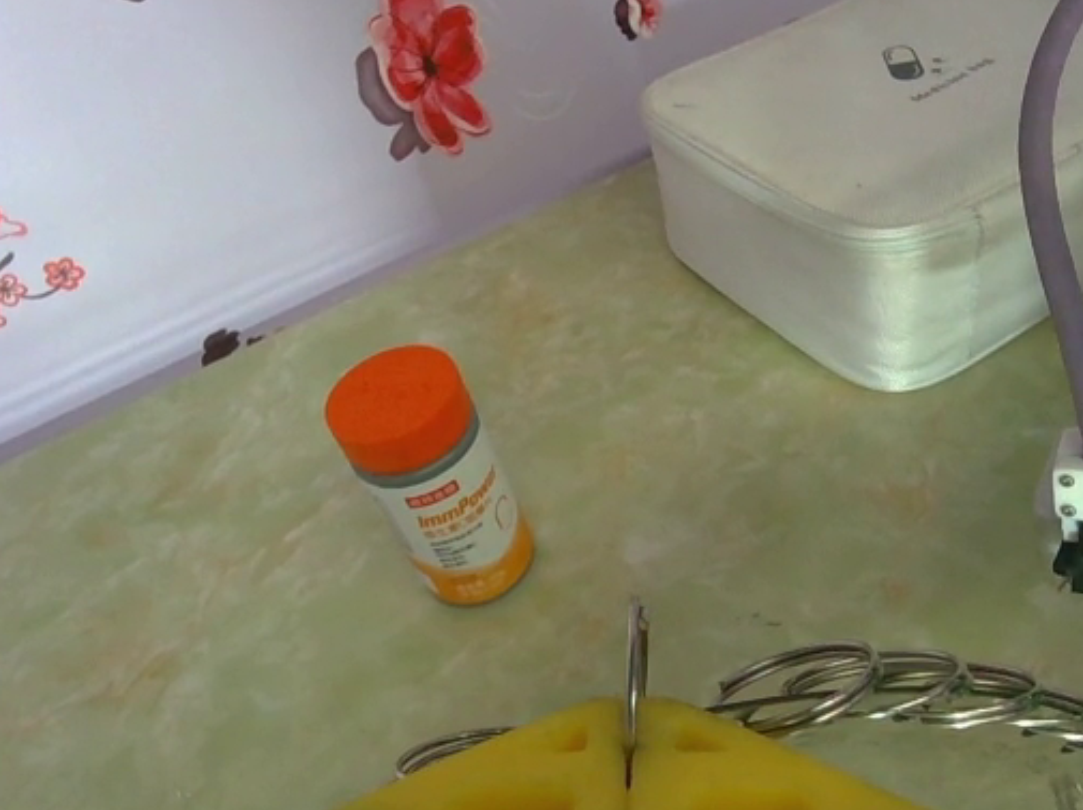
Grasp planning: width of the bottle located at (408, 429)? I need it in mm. 46
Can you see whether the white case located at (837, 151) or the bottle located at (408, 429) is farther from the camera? white case
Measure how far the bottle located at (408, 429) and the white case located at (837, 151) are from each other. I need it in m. 0.246
